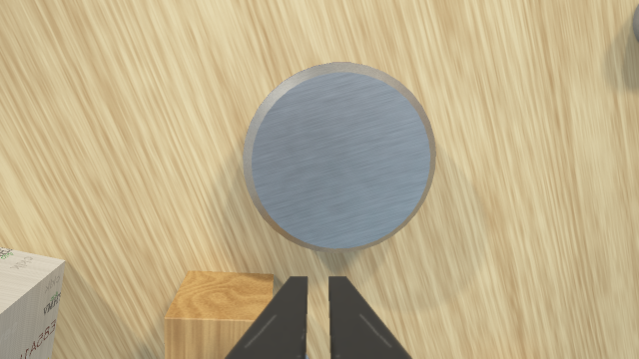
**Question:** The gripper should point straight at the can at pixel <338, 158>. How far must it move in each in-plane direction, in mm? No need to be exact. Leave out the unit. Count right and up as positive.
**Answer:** 9, 21

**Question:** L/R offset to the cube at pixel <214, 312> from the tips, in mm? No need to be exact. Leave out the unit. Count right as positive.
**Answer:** -46

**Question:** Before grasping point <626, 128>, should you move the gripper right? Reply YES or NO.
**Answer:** YES

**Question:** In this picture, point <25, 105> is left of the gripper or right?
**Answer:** left

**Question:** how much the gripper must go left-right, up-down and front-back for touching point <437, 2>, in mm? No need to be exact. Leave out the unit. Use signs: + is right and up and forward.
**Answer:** 57, 84, 106

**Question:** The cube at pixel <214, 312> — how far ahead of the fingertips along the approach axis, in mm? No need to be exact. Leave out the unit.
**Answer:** 42

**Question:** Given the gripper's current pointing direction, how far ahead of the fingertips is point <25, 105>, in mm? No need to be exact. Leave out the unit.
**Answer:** 86

